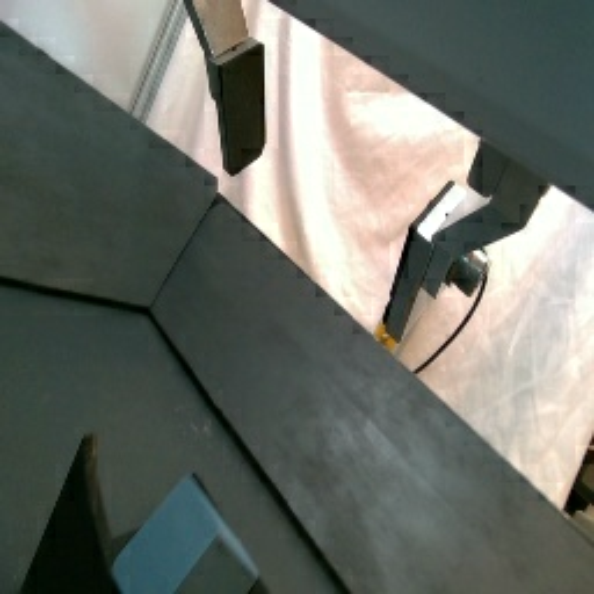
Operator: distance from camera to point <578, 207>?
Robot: 17.9 inches
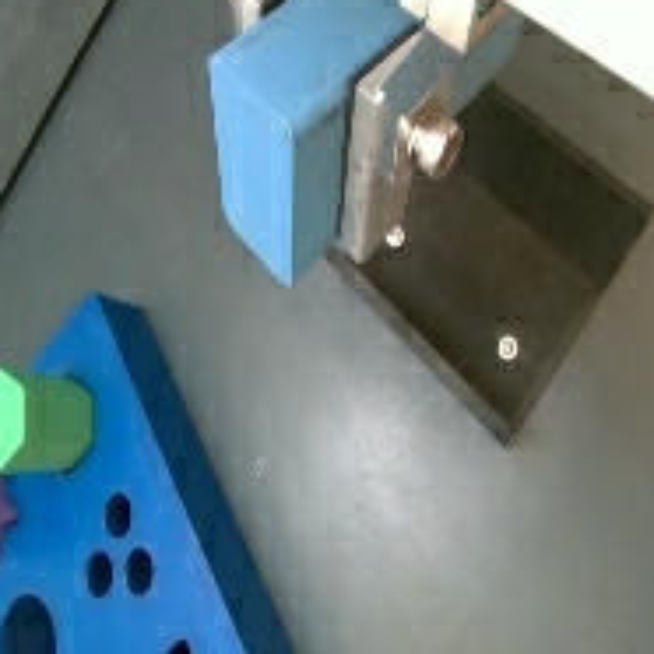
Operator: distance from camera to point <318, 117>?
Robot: 4.5 inches
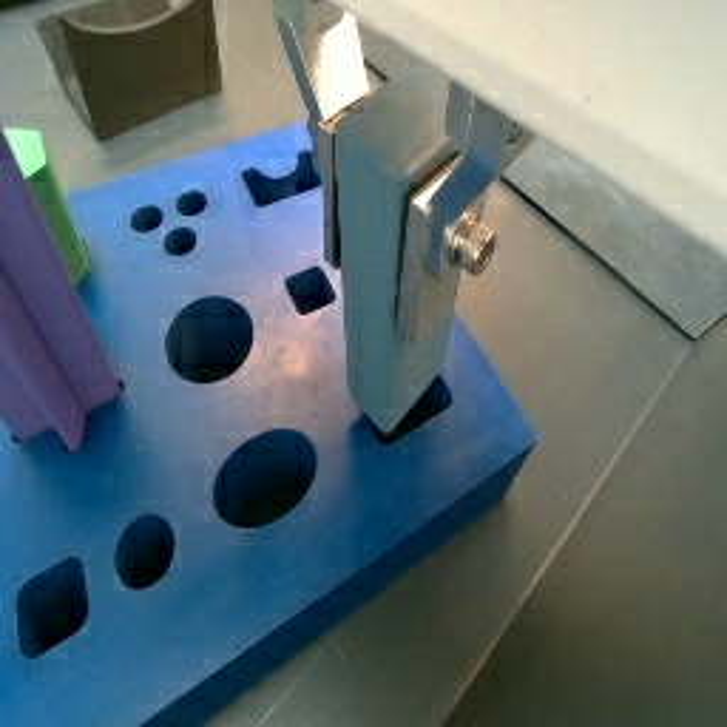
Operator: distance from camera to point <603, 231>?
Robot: 13.6 inches
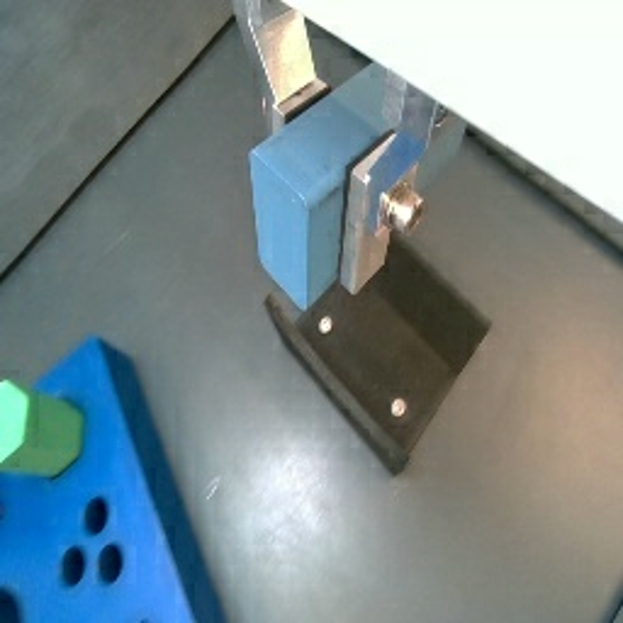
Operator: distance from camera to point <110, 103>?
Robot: 15.4 inches
